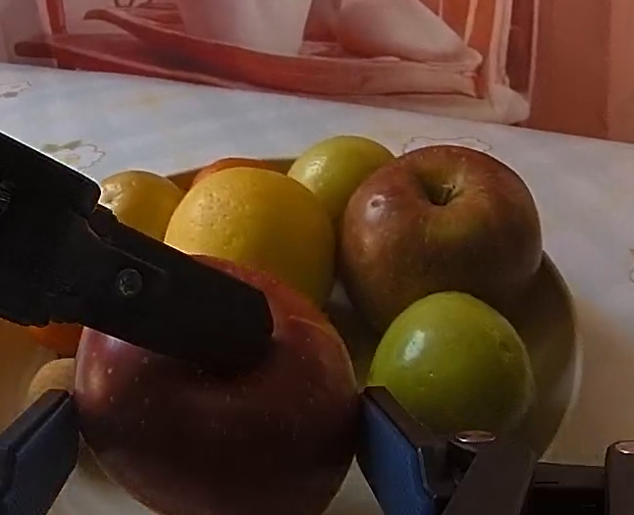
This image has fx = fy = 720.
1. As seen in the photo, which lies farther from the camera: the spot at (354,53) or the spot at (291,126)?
The spot at (354,53)
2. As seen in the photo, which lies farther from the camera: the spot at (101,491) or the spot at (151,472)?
The spot at (101,491)
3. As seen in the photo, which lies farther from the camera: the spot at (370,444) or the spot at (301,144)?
The spot at (301,144)
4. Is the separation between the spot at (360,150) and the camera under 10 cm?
No
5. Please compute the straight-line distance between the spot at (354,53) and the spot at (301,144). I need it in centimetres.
Approx. 16.2 cm
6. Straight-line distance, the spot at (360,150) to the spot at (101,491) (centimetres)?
Approx. 14.6 cm
